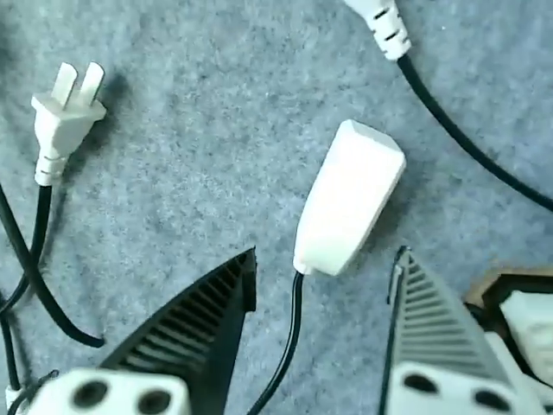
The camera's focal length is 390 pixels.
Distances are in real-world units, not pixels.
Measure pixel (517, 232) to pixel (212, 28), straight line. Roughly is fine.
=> 0.14 m.
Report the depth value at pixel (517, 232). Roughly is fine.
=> 0.15 m.
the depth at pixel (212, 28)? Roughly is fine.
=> 0.14 m.
